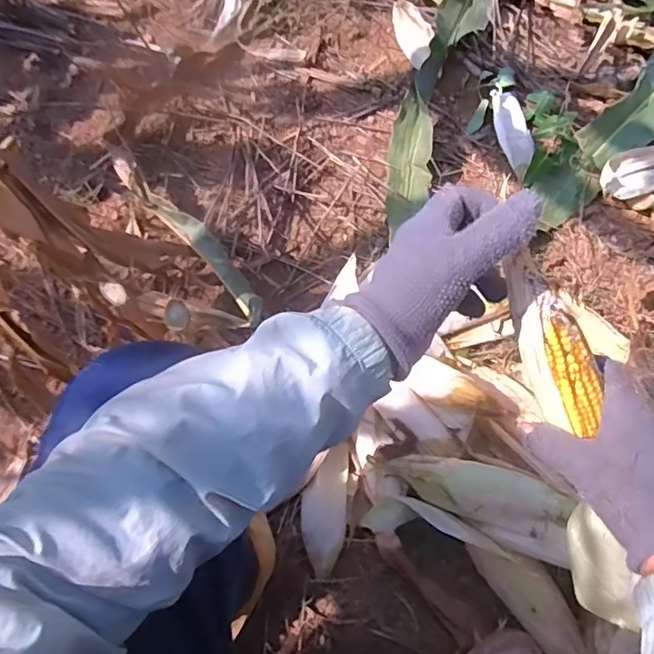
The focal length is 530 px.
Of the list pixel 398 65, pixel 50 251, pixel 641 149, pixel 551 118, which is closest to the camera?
pixel 50 251

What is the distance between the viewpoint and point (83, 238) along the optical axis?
0.600 m

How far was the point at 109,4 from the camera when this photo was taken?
1.019 m

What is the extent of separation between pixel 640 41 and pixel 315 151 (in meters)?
0.692

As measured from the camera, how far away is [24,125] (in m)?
0.919

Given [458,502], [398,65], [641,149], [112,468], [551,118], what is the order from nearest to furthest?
[112,468] < [458,502] < [551,118] < [641,149] < [398,65]

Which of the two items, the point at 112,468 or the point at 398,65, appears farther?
the point at 398,65

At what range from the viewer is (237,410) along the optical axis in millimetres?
266

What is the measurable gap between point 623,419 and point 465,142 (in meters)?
0.699

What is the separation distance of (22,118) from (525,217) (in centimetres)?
94.8

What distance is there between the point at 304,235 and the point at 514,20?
2.023ft

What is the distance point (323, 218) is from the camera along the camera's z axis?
83.5 cm

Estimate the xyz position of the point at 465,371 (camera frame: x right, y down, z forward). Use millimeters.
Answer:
(190, 59, 715)

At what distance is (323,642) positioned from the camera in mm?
640

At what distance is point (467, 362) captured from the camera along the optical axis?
28.39 inches

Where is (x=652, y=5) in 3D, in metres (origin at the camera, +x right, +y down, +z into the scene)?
(0.658, -0.649, 0.970)

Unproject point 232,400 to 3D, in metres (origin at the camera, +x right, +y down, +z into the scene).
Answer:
(-0.045, 0.035, 0.267)

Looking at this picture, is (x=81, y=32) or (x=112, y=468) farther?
(x=81, y=32)

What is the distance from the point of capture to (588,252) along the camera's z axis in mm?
817

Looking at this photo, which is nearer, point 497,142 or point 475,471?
point 475,471

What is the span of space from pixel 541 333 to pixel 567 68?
884 mm

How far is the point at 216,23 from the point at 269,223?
0.468 meters

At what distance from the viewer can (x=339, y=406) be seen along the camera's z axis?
27.8 cm
